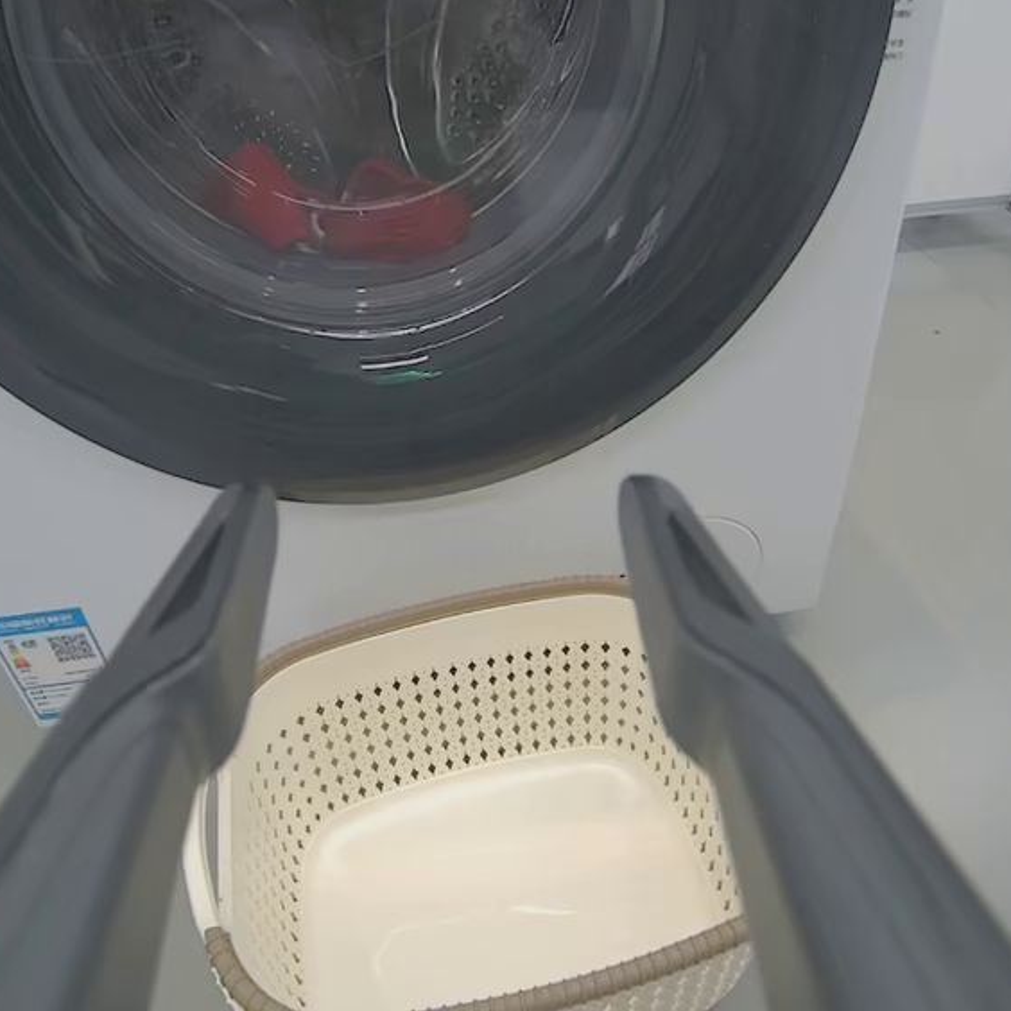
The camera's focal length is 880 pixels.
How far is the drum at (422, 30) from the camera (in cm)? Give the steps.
Actual span: about 28.9 cm
Endpoints: (14, 26), (654, 33)
Span in pixels = sqrt((654 - 14)^2 + (33 - 26)^2) = 640 px
Depth = focal length * actual span / span in pixels = 880 * 28.9 / 640 = 39.7 cm
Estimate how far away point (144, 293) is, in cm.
43.2
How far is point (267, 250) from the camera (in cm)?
46.0
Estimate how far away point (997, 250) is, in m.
1.175
